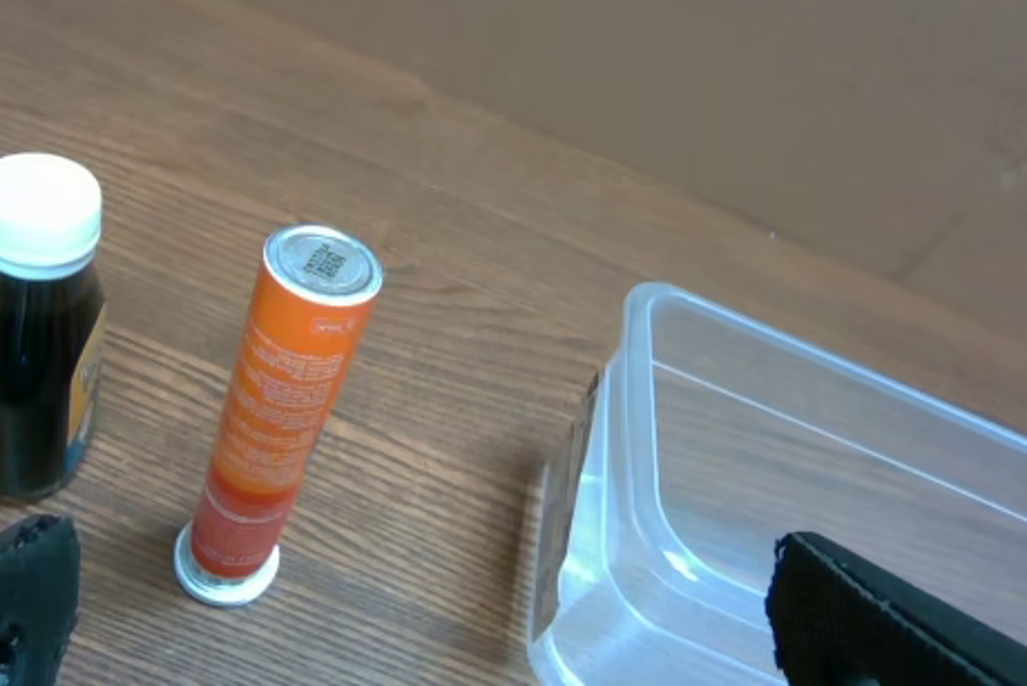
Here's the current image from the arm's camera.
(1) To be centred horizontally in the shot, must the tube at pixel (282,425) move to the right or to the left?
A: left B: right
Solution: B
(2) Based on the image, is the tube at pixel (282,425) less than 0.01 m across?
A: Yes B: No
Solution: B
(3) Given the tube at pixel (282,425), is the bottle at pixel (30,334) left or right of it in the image?
A: left B: right
Solution: A
